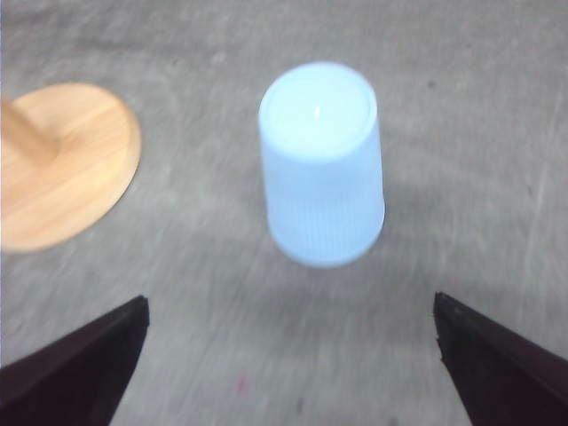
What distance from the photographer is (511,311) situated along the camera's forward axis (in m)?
0.246

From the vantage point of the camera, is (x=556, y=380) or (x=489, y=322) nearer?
(x=556, y=380)

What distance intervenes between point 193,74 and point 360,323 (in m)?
0.256

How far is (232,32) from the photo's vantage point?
0.377 meters

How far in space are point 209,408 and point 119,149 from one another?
20.2 cm

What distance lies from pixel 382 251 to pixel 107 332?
20.9cm

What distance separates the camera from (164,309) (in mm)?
269

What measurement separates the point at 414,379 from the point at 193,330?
0.139m

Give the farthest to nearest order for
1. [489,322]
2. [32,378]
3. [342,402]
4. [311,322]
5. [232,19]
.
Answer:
[232,19] > [311,322] > [342,402] > [489,322] > [32,378]

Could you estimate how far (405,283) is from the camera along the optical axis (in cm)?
26.0

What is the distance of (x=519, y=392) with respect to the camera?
76 millimetres

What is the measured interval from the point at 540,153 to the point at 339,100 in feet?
0.605

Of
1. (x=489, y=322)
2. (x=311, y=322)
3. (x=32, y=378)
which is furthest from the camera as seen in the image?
(x=311, y=322)

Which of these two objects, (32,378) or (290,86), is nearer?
(32,378)

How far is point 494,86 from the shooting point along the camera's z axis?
1.048 ft

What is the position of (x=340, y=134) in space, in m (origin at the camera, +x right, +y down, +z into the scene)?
(0.022, -0.036, 0.185)

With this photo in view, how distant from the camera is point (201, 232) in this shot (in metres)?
0.291

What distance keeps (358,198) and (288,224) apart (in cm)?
4.6

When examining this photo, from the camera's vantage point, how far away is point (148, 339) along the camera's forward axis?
0.856 ft

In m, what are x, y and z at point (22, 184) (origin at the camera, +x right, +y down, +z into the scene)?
(-0.207, -0.021, 0.310)

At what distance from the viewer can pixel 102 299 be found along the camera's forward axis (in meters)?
0.276

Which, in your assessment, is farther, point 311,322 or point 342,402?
point 311,322

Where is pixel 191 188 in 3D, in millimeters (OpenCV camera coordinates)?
(-77, -18, 308)
